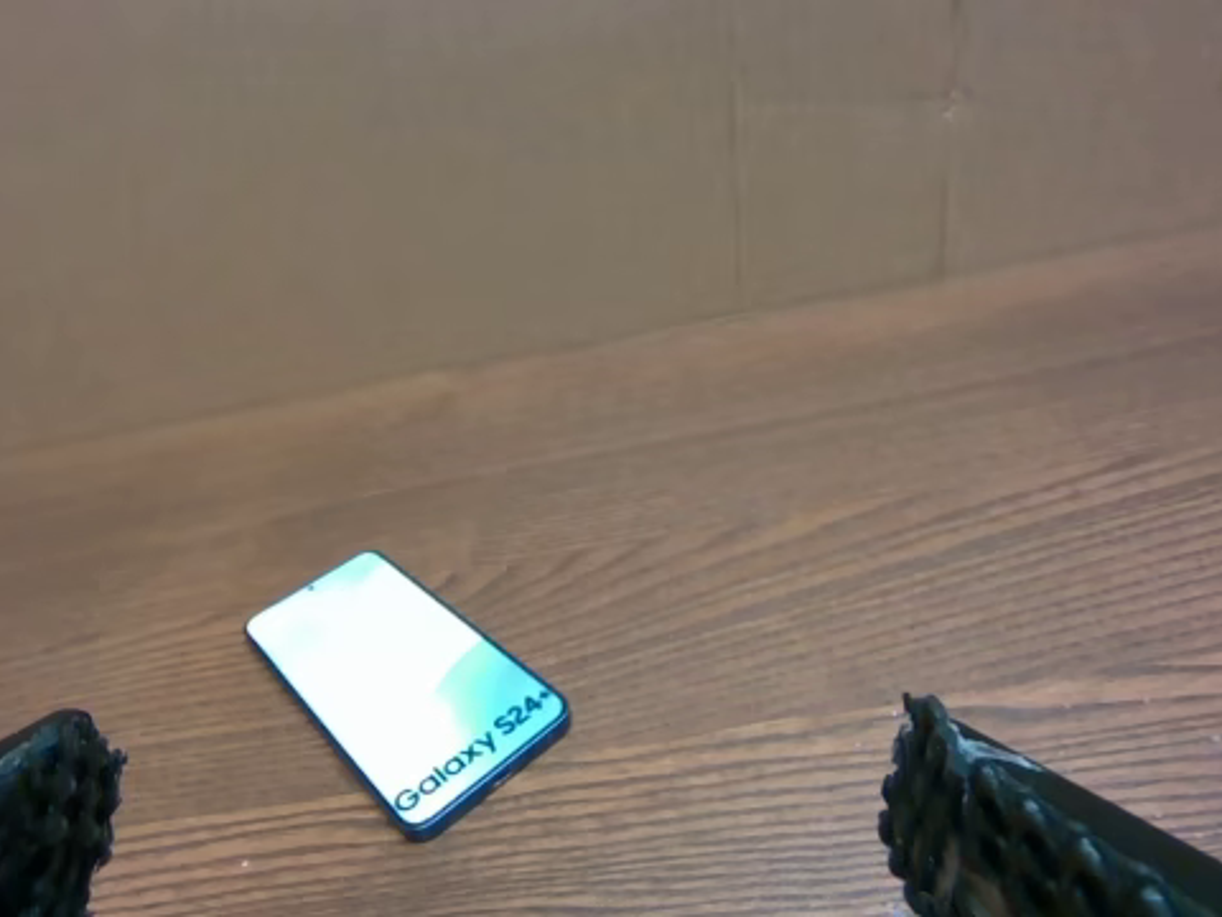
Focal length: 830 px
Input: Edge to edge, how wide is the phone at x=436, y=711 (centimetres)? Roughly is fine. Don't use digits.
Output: Seven centimetres.
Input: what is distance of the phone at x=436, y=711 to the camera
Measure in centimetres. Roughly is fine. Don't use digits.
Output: Thirty-two centimetres.
